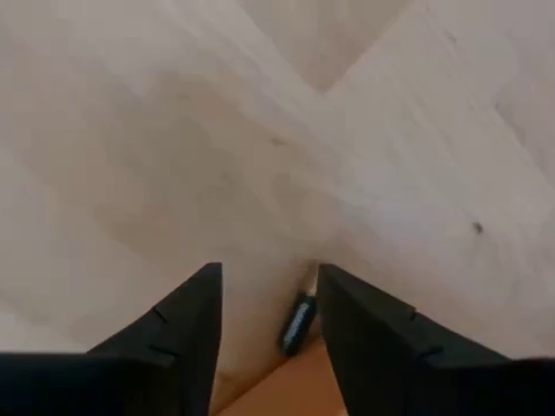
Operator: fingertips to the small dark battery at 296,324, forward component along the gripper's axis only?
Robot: I'd say 4 centimetres.
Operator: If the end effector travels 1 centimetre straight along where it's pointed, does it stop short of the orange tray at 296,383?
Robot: yes
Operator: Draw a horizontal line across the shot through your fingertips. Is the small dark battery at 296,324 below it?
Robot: Yes.
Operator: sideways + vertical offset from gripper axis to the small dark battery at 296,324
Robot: Go 1 centimetre to the right and 5 centimetres down.
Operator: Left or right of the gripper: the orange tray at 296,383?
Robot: Hmm, right.
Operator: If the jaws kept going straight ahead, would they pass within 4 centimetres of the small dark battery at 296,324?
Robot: no
